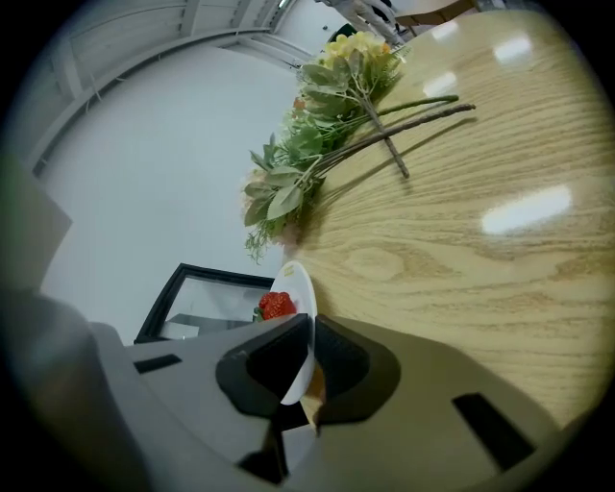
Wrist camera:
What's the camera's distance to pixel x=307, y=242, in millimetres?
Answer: 213
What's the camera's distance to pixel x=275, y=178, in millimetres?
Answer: 145
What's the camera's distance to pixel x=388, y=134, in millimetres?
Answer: 94
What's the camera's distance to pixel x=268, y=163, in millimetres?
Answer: 165
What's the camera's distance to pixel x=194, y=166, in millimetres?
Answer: 668
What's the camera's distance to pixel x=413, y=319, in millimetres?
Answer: 74
